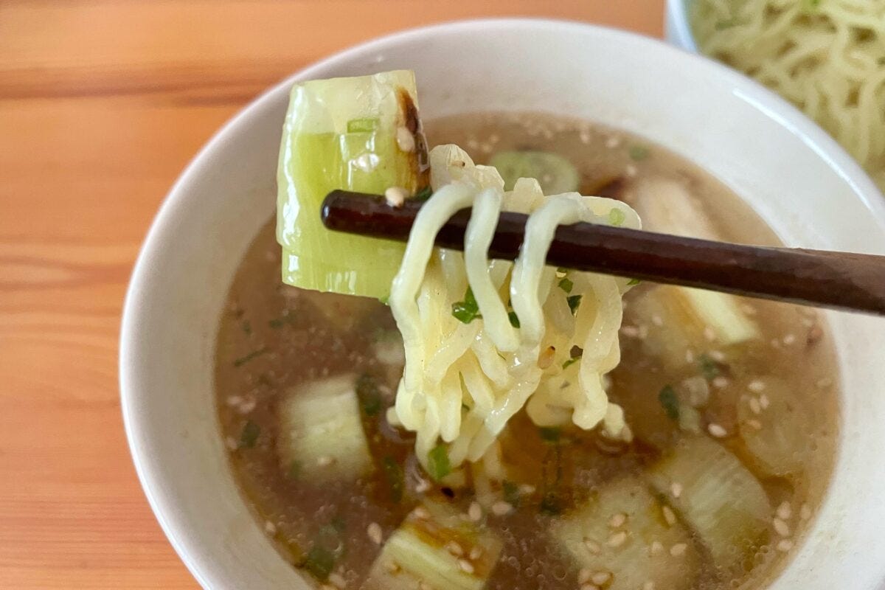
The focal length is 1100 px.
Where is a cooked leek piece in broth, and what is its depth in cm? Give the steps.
Location: (346, 160)
Edge pixels: (323, 289), (366, 77)
Apparent span = sqrt((366 - 323)^2 + (289 - 77)^2) = 216 px
True span ≈ 3.4 cm
Depth = focal length * true span / apparent span = 1100 * 3.4 / 216 = 17.3 cm
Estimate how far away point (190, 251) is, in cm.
21.6
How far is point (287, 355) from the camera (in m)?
0.231
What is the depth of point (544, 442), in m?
0.224
